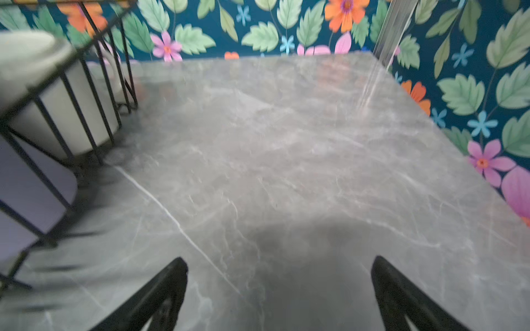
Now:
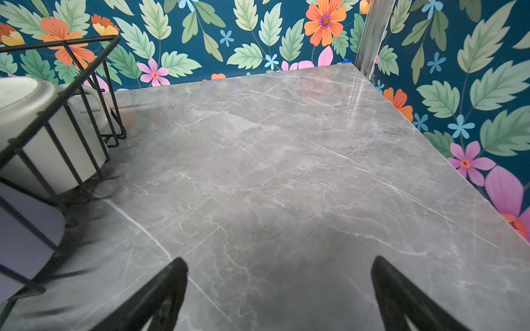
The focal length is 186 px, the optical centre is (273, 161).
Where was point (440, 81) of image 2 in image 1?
[465, 75]
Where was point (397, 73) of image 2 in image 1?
[417, 66]
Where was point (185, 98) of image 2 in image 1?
[198, 75]
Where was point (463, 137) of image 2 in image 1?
[483, 135]
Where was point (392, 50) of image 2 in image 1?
[414, 40]
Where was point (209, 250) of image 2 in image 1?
[218, 224]
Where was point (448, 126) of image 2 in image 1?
[467, 123]
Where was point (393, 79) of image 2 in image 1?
[412, 72]
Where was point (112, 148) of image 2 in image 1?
[124, 117]
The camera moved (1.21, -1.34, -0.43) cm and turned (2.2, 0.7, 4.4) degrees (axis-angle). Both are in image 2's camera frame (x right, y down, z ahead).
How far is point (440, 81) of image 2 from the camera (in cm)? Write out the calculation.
Match in image 1: (465, 75)
Lens distortion: small, but non-square pixels can throw off triangulation
Estimated depth ≈ 28.1 cm
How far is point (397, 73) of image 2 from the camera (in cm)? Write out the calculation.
Match in image 1: (417, 66)
Lens distortion: small, but non-square pixels can throw off triangulation
Estimated depth ≈ 35.7 cm
